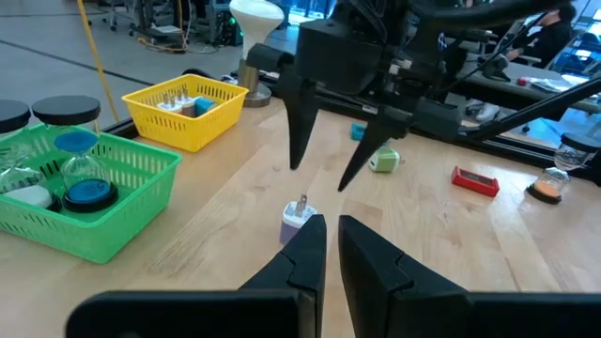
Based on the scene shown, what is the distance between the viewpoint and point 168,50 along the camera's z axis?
365.7 cm

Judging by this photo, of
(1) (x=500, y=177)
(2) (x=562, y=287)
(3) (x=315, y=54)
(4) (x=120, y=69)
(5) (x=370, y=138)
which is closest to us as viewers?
(3) (x=315, y=54)

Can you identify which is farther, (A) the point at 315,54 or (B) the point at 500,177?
(B) the point at 500,177

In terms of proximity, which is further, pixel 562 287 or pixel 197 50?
pixel 197 50

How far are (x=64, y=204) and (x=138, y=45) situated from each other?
4.179 meters

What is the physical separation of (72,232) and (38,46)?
407.9 centimetres

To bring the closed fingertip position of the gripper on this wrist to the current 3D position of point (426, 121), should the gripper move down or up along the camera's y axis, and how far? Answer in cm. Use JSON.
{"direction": "up", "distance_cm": 5.4}

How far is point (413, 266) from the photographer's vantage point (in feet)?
0.224

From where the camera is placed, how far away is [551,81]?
893mm

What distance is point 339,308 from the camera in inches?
9.70

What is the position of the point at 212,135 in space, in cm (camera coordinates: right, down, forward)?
(-12.9, -5.2, 43.4)

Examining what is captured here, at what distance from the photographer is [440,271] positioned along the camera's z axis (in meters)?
0.299

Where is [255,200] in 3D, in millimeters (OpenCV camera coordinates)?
(-54, 32, 347)

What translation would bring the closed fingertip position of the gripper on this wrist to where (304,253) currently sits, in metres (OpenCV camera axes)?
(-0.010, 0.001, -0.035)

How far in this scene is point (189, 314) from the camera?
36 millimetres

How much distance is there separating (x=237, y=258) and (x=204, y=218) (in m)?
0.063

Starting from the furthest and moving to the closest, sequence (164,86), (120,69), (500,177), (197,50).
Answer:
(197,50) → (120,69) → (500,177) → (164,86)

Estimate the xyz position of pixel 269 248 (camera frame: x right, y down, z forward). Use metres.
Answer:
(-0.032, 0.072, 0.289)

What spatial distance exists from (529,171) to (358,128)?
1.022 ft

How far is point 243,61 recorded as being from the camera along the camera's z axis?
558 millimetres

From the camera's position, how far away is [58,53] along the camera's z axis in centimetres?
304.3

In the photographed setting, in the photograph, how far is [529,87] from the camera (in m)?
0.820

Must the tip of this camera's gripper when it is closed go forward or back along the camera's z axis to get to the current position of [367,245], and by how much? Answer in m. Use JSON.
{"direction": "back", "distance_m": 0.030}

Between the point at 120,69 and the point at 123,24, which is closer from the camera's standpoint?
the point at 120,69

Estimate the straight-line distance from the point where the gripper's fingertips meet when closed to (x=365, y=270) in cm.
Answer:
3.6

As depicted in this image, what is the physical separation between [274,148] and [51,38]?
14.194ft

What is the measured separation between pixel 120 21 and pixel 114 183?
5132 millimetres
